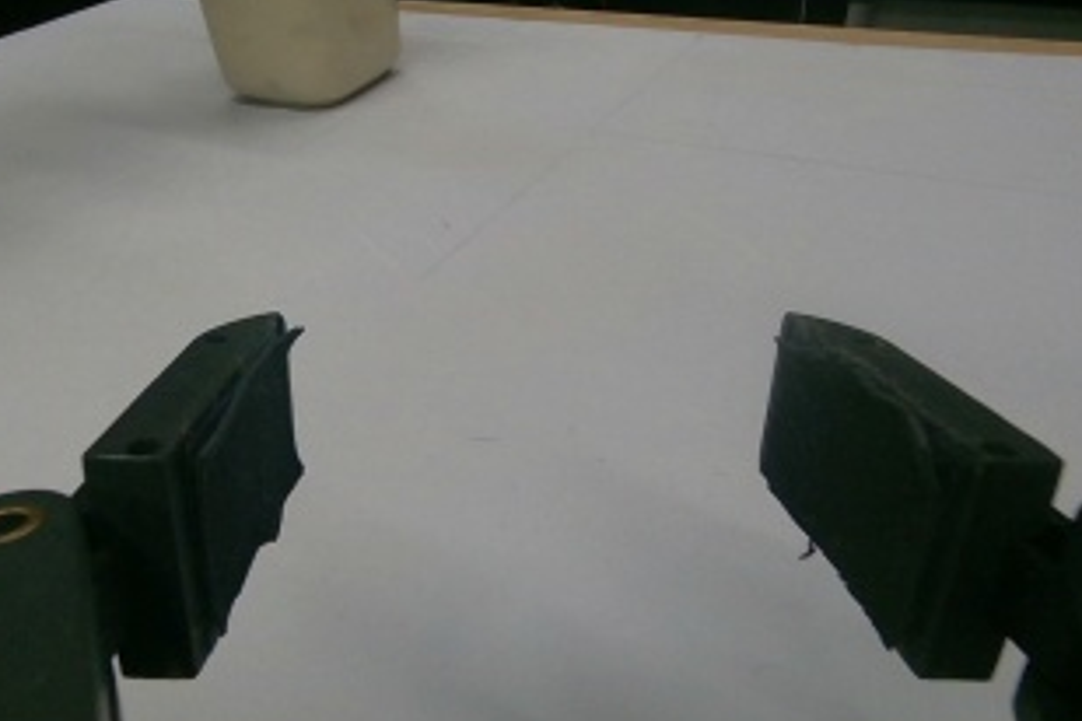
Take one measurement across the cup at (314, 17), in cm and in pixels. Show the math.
Physical size ≈ 9.6 cm
Edges: (204, 17), (397, 17)
Size in the image = 397 - 204 = 193 px
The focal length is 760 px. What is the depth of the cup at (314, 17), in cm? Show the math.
Distance from the camera = focal length × physical size / size in the image = 760 × 9.6 / 193 = 37.8 cm
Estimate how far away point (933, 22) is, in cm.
143.0
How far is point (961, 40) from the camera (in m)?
0.41
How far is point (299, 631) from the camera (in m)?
0.15
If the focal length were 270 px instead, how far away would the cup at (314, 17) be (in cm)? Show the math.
Distance from the camera = focal length × physical size / size in the image = 270 × 9.6 / 193 = 13.4 cm
